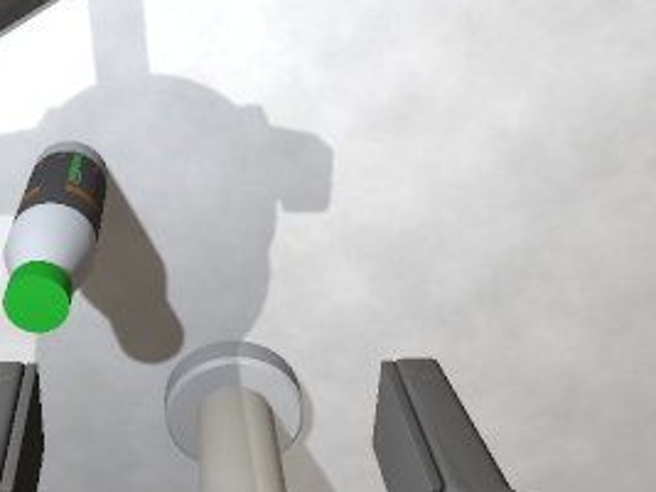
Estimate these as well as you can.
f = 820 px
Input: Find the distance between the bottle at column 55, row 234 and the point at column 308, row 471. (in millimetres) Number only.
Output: 304
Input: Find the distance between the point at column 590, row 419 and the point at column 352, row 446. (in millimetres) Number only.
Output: 158
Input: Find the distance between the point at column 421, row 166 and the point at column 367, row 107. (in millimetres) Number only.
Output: 51
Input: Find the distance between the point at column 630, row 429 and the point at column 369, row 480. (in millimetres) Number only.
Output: 175
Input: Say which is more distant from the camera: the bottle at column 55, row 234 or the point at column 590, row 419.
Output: point at column 590, row 419
